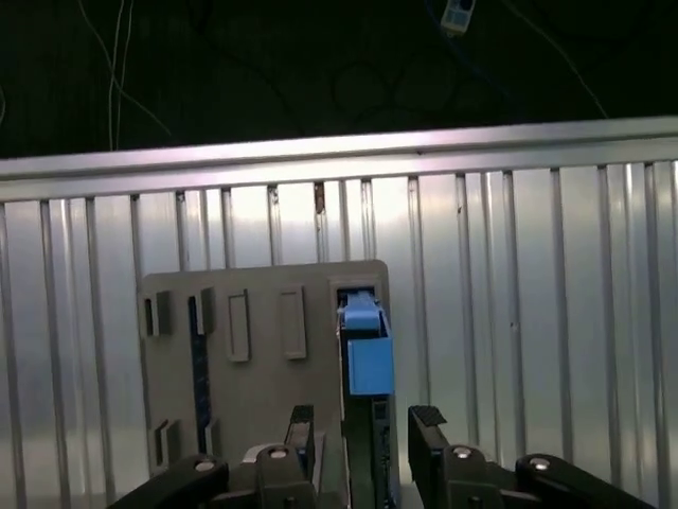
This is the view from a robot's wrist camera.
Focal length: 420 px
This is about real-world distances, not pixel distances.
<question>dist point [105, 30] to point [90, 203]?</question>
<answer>44.1 inches</answer>
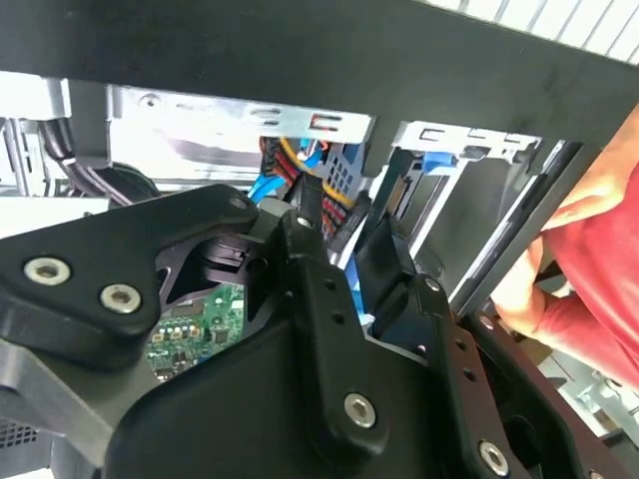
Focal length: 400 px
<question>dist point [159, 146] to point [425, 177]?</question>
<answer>8.0 inches</answer>
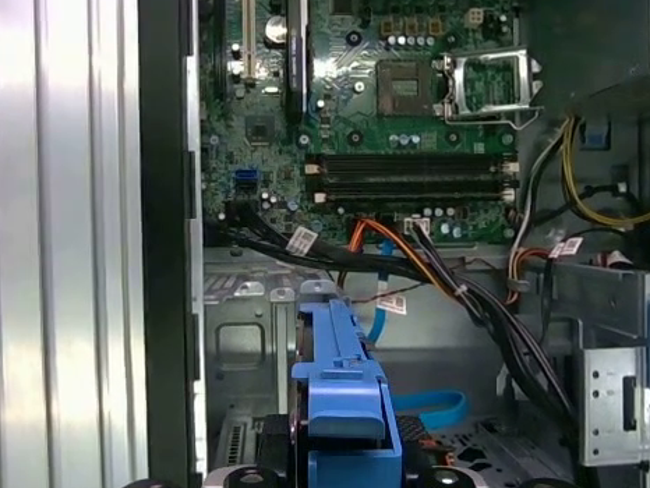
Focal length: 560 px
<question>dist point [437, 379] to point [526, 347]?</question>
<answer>4.4 inches</answer>
